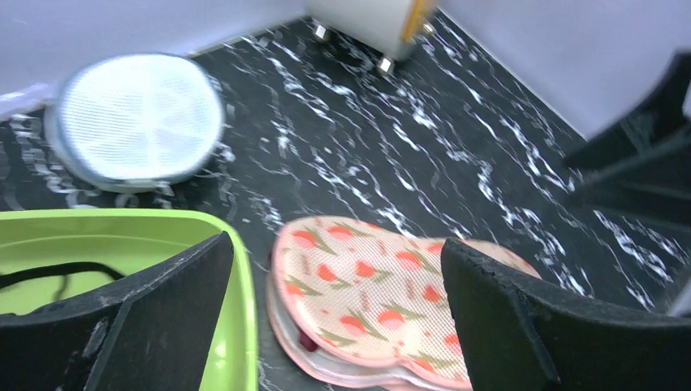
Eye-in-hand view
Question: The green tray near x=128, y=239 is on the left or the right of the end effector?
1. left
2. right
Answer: 1

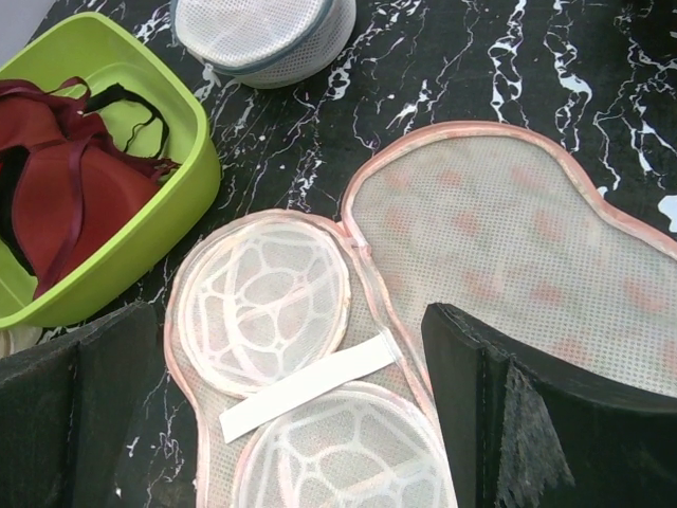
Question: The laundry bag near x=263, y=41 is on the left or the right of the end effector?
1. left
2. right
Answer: 1

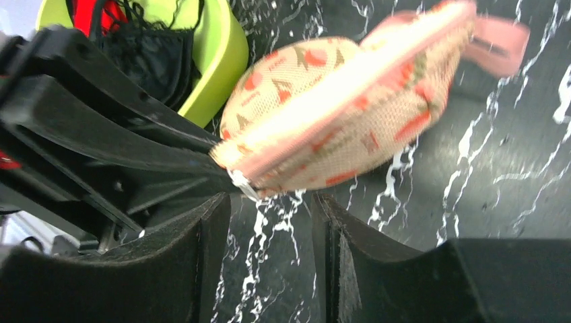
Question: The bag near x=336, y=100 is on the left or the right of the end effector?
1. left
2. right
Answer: 2

